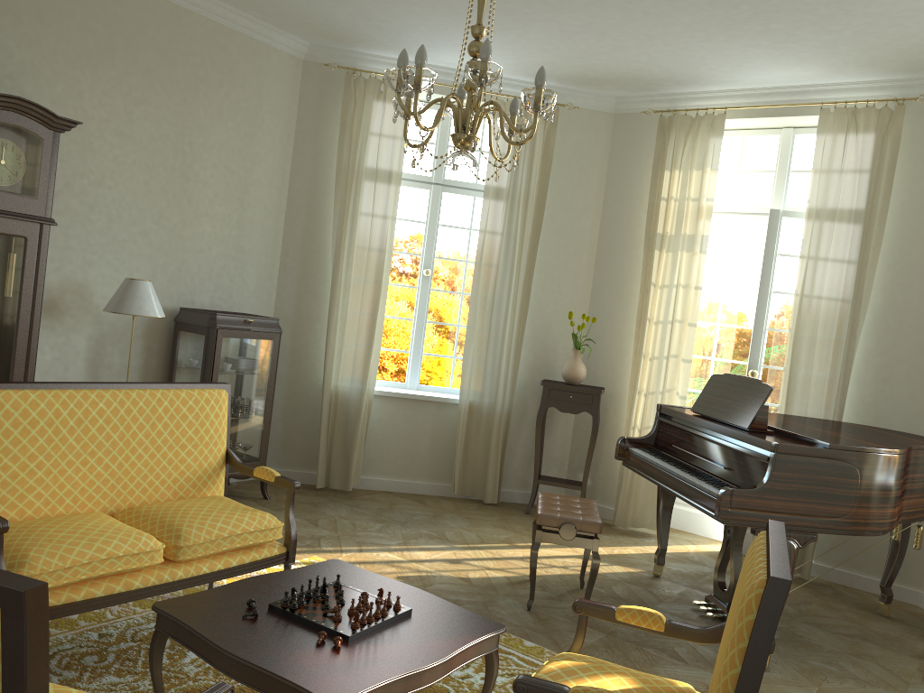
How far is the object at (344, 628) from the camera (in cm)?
283.2
